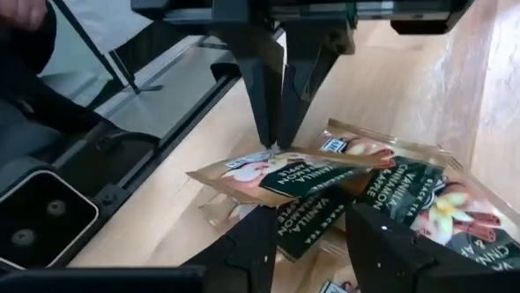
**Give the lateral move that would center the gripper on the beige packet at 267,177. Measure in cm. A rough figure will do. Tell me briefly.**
That's 2 centimeters left.

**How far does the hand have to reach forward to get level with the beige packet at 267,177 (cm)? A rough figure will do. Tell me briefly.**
Close to 3 centimeters.

